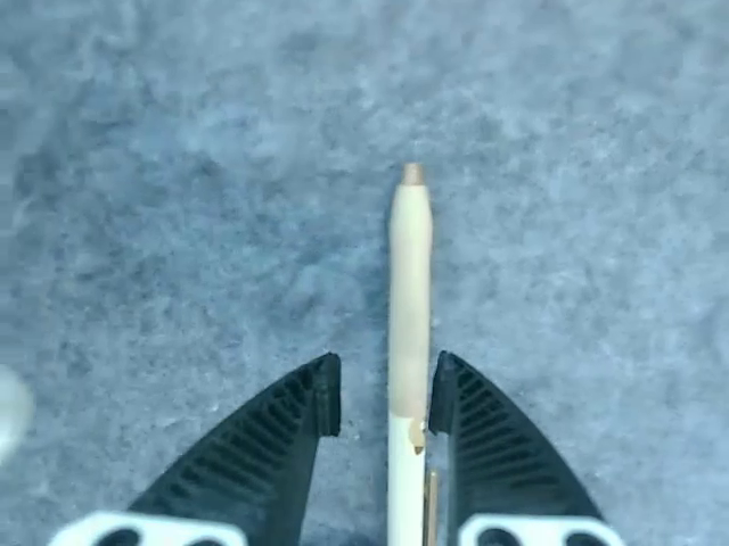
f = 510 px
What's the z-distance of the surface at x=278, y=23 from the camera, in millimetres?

I'd say 132mm.

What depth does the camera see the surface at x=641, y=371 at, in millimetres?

The depth is 140mm.

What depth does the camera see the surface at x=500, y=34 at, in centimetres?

Maybe 12.6cm.

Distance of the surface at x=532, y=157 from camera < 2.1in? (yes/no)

No.

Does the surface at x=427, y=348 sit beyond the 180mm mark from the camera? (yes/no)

No.

